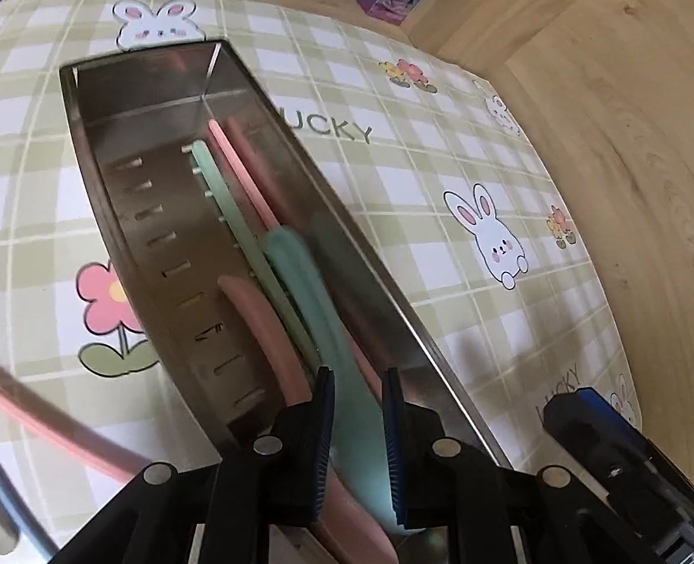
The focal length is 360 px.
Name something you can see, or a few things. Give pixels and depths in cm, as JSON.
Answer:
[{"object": "pink spoon", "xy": [266, 329], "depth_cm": 15.2}, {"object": "teal spoon", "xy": [325, 317], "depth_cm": 16.3}, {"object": "checked tablecloth", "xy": [449, 139], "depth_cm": 31.7}]

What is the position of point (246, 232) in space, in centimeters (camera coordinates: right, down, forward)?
(-4.8, -2.4, 17.0)

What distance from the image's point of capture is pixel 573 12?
13.26 inches

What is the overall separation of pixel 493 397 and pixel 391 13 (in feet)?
1.71

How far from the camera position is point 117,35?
0.576 ft

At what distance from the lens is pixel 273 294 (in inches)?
6.38

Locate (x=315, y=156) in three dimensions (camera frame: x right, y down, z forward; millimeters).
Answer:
(-20, -79, 219)

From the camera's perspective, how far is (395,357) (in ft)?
0.52

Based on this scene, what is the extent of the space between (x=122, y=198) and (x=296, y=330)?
0.10 m

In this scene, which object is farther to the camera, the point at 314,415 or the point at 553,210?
the point at 553,210

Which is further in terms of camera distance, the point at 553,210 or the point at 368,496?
the point at 553,210

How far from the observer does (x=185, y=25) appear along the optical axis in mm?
211

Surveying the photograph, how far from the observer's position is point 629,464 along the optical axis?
87mm

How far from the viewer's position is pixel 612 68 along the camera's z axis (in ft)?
1.06

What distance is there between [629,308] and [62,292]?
1.801 feet

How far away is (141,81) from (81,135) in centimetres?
6.7

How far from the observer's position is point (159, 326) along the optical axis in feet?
0.33

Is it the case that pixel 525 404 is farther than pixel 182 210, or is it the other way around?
pixel 525 404
